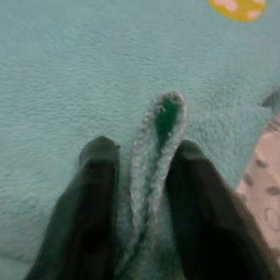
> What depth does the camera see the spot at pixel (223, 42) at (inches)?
Approximately 5.7in
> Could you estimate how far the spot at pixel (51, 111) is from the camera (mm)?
Approximately 103mm
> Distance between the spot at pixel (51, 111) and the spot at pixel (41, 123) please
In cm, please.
Approximately 0.7cm
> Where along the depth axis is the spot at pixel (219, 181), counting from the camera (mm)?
Approximately 70mm
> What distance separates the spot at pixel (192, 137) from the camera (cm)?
Approximately 10.5cm
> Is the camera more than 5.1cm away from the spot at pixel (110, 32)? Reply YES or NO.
YES
